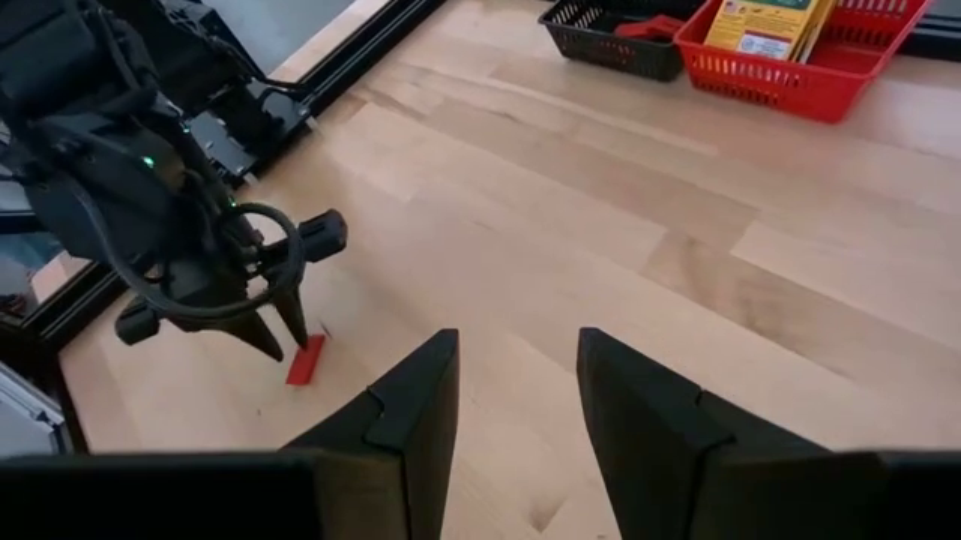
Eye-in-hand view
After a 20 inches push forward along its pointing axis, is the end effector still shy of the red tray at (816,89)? No.
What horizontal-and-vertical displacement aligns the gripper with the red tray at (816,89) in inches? Right: 9.8 inches, up: 2.1 inches.
